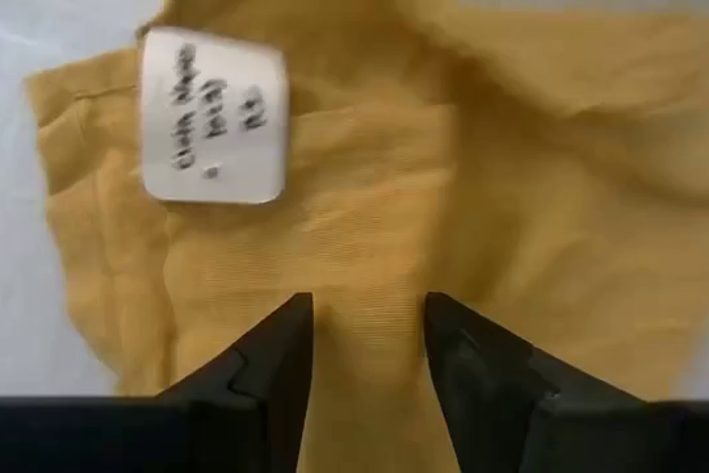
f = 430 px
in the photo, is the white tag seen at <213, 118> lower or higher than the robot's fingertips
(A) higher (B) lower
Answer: (A)
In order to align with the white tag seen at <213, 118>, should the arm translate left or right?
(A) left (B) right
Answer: (A)
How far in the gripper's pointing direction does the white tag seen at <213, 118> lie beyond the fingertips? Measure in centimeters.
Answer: 1.7 cm
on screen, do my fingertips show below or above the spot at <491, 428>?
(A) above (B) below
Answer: (A)
